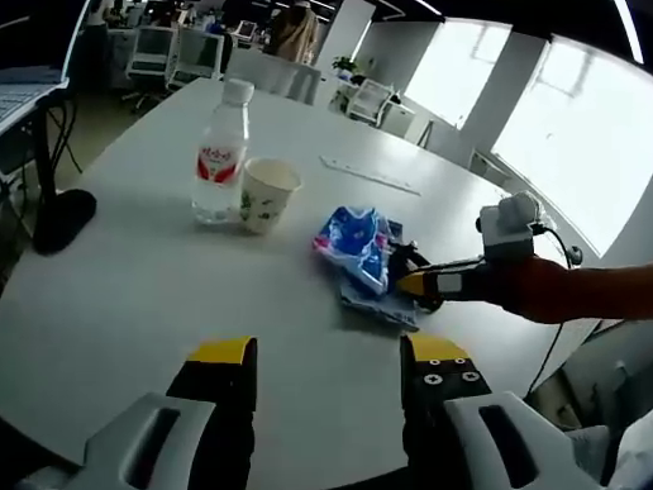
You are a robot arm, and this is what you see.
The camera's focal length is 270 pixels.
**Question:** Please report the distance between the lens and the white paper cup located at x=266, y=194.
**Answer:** 29.1 cm, roughly.

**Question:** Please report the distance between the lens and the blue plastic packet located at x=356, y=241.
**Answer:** 36.2 cm, roughly.

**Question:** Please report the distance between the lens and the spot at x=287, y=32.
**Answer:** 196.9 cm, roughly.

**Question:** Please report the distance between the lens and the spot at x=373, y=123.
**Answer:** 321.4 cm, roughly.

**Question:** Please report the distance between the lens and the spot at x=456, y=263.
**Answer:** 31.4 cm, roughly.

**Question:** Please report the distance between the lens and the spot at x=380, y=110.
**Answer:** 310.9 cm, roughly.

